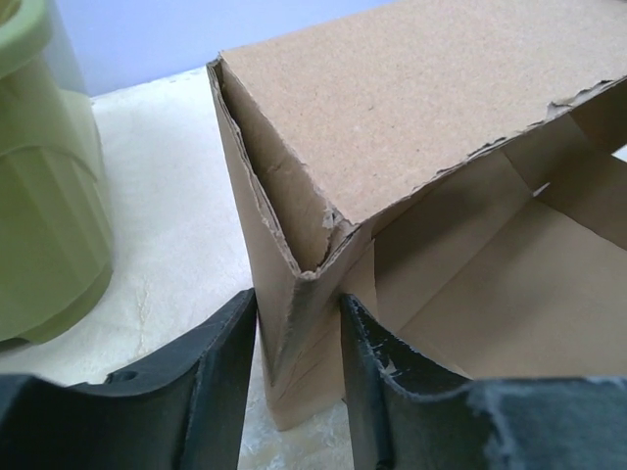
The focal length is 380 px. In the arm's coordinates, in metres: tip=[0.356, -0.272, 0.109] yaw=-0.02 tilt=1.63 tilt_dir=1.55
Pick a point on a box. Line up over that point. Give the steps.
Box: at (418, 146)
Where the gripper would land: (298, 301)
Offset right in the image: about 0.029 m
Offset up in the image: about -0.009 m (measured parallel to the ground, though from here the point appears above the landing spot)
Image right, in the arm's axes = (cos(yaw), sin(yaw)) = (cos(-0.02), sin(-0.02)) = (1.000, -0.020)
Image up, in the arm's axes = (-sin(yaw), cos(yaw)) = (0.020, 1.000)
Move = offset right * image right + offset up * image up = 0.029 * (1.000, -0.020) + (-0.009) * (0.020, 1.000) = (0.029, -0.010) m
New position = tip + move = (0.356, -0.272) + (0.029, -0.010) = (0.385, -0.282) m
Distance to move = sqrt(0.029^2 + (-0.010)^2) = 0.031 m
Lined up already (within 0.02 m)? 0.031 >= 0.02, so no
